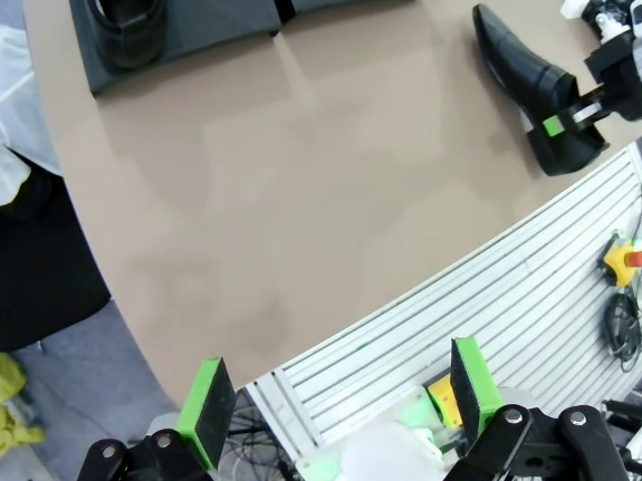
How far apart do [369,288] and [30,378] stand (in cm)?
134.5

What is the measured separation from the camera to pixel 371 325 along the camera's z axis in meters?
0.614

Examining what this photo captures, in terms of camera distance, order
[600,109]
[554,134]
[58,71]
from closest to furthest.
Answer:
[600,109] < [58,71] < [554,134]

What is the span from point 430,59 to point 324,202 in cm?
25.4

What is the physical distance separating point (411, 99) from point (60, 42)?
1.502 ft

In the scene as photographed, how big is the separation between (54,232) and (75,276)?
116 mm

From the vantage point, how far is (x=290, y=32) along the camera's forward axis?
45.7cm

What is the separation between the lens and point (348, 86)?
1.550ft

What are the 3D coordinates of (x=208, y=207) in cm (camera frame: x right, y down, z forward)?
(-12.3, -3.6, 42.8)

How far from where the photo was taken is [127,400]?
1.201m

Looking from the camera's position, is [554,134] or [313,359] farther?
[313,359]

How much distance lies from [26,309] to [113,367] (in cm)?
48.9

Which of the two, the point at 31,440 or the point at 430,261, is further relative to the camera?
the point at 31,440

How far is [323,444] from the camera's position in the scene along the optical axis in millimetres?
583

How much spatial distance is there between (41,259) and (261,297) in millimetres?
697

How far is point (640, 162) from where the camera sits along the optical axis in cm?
80.6

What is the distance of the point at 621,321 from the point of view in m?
0.723

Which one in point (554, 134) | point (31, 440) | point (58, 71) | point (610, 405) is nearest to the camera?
point (58, 71)

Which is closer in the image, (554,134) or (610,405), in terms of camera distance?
(554,134)

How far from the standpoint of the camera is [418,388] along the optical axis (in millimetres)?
622

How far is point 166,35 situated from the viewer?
0.354m

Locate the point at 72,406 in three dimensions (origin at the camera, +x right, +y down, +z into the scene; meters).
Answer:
(-0.881, 0.579, 1.149)

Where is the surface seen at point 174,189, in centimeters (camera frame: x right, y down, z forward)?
(-16.0, -5.6, 42.1)
